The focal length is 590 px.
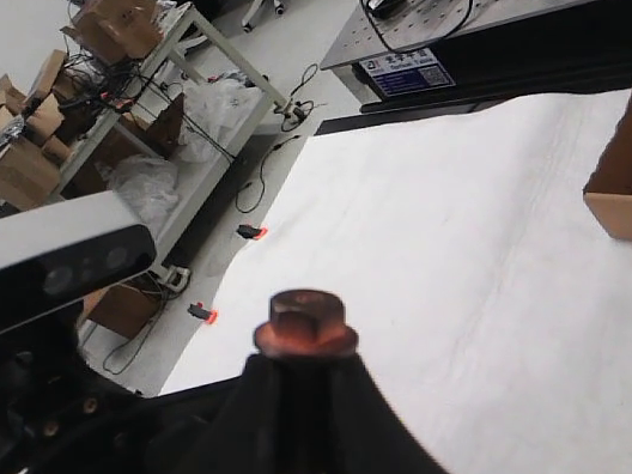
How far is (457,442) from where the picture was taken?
1.399 feet

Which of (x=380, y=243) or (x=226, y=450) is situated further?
(x=380, y=243)

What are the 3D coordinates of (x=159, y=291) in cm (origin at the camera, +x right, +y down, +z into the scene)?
(-68.7, 23.9, 258.1)

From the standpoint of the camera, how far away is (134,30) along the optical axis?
243.2cm

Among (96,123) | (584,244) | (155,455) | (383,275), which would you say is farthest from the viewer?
(96,123)

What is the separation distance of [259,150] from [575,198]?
255.7 centimetres

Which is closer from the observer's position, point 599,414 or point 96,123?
point 599,414

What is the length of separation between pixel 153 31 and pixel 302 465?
261.8 cm

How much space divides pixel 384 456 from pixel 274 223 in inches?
27.88

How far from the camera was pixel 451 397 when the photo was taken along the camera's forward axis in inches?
17.76

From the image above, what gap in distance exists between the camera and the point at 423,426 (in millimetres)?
453

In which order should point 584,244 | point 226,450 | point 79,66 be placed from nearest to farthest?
point 226,450
point 584,244
point 79,66

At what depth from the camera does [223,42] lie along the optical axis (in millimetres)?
2675

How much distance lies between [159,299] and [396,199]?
2113 millimetres

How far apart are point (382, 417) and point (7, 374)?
0.444 feet

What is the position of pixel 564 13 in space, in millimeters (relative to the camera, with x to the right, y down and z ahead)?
(235, -212, 562)

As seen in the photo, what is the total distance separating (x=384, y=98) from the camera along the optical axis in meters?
0.842

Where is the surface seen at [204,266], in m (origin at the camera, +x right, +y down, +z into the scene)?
(-0.496, 0.130, 2.599)

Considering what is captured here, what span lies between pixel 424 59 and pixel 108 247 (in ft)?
2.044

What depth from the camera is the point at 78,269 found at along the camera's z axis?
17.0 cm

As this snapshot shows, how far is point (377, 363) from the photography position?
20.46 inches

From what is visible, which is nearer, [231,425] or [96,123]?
[231,425]

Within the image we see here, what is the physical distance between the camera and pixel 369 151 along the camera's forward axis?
730mm
